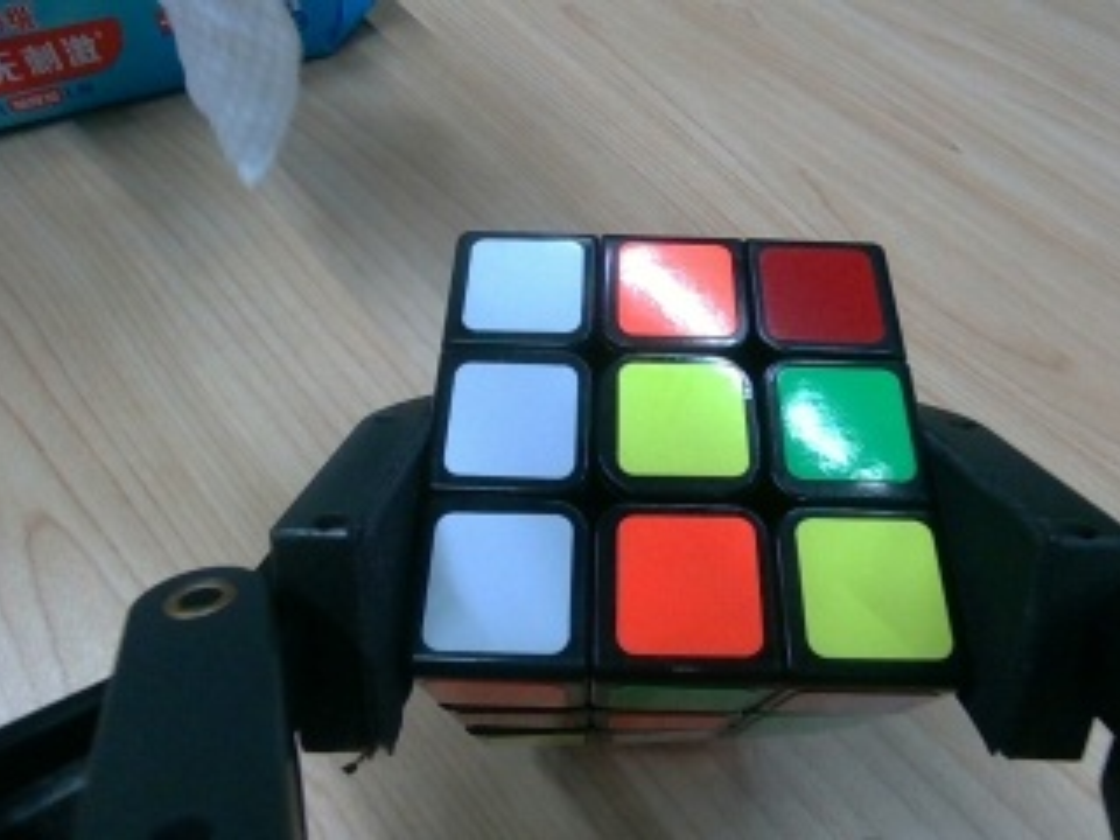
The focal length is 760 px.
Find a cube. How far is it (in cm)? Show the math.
Location: (677, 463)
Edges: (432, 486), (925, 486)
Span in the image = 925 - 432 = 493 px
True span ≈ 4.8 cm
Depth = focal length * true span / span in the image = 760 * 4.8 / 493 = 7.4 cm
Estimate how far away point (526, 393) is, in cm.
7.7
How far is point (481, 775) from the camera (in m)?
0.14
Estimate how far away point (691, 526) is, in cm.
7.1
